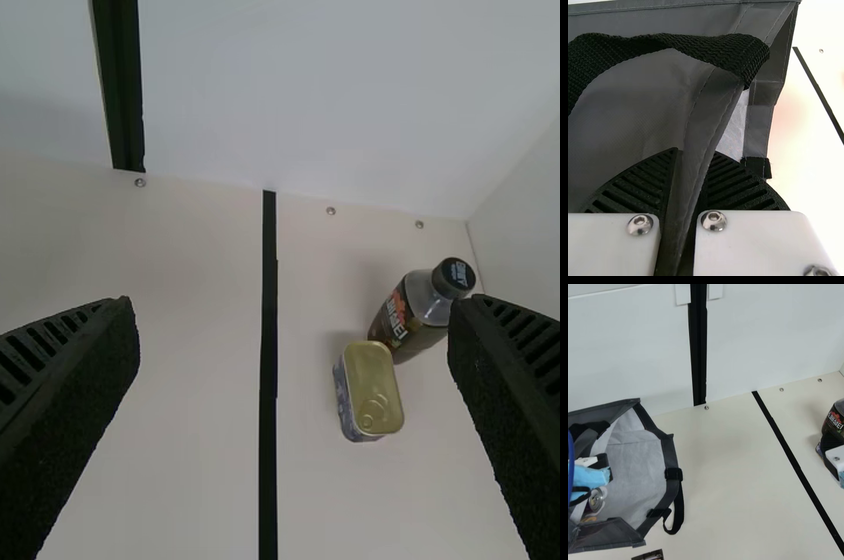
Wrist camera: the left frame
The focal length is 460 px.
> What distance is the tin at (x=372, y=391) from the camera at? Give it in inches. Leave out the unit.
18.8
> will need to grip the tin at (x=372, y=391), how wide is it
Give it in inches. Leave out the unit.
2.6
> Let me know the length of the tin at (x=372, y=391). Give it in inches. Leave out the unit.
4.0
